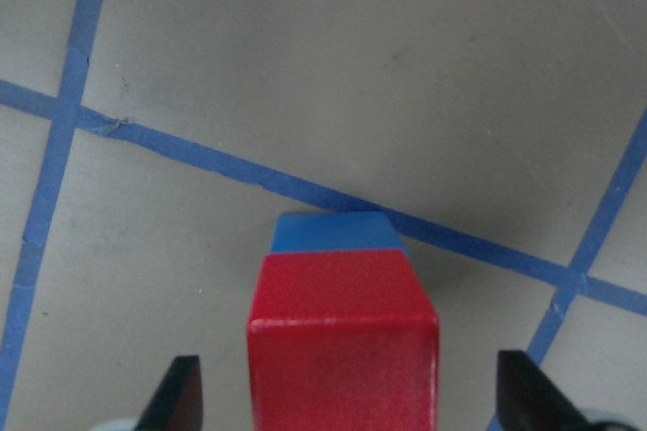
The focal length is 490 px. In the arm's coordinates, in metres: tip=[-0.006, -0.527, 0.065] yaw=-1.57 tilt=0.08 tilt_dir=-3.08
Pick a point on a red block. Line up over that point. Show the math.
Red block: pixel (343, 327)
Going straight down, the gripper lands at: (346, 367)
Error right in the image ≈ -0.003 m
Error up in the image ≈ 0.027 m
Image right, in the arm's axes = (cos(yaw), sin(yaw)) = (cos(-1.57), sin(-1.57)) = (0.001, -1.000)
Image up, in the arm's axes = (-sin(yaw), cos(yaw)) = (1.000, 0.001)
Move = error right × image right + error up × image up = -0.003 × (0.001, -1.000) + 0.027 × (1.000, 0.001) = (0.027, 0.003) m
Target = tip + move = (-0.006, -0.527) + (0.027, 0.003) = (0.021, -0.524) m
Distance to move = √(0.027² + 0.003²) = 0.027 m
Lined up before the move (within 0.02 m)? 0.027 ≥ 0.02, so no
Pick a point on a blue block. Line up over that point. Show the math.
Blue block: pixel (355, 229)
Going straight down, the gripper lands at: (346, 367)
Error right in the image ≈ 0.006 m
Error up in the image ≈ 0.035 m
Image right, in the arm's axes = (cos(yaw), sin(yaw)) = (cos(-1.57), sin(-1.57)) = (0.001, -1.000)
Image up, in the arm's axes = (-sin(yaw), cos(yaw)) = (1.000, 0.001)
Move = error right × image right + error up × image up = 0.006 × (0.001, -1.000) + 0.035 × (1.000, 0.001) = (0.035, -0.006) m
Target = tip + move = (-0.006, -0.527) + (0.035, -0.006) = (0.029, -0.533) m
Distance to move = √(0.035² + (-0.006)²) = 0.036 m
Lined up before the move (within 0.02 m)? 0.036 ≥ 0.02, so no
